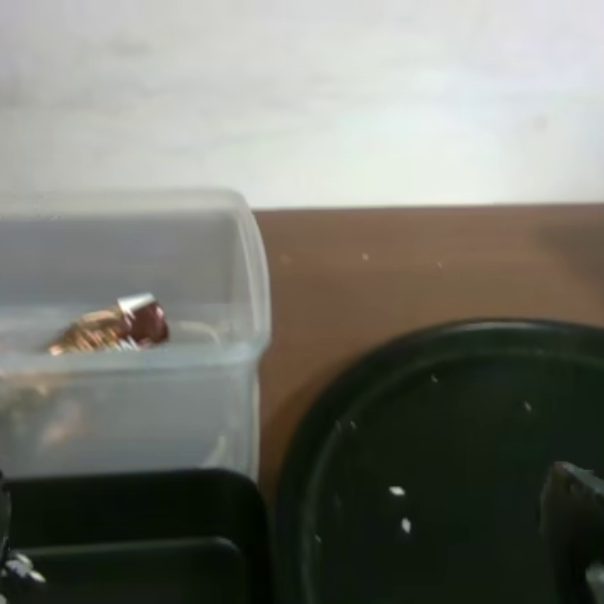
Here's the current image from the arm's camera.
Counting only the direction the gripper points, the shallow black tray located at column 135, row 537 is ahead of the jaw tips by 114 millimeters.
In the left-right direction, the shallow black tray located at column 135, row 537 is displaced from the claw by 69 millimeters to the left.
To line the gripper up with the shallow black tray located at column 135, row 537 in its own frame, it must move 144 millimeters down.
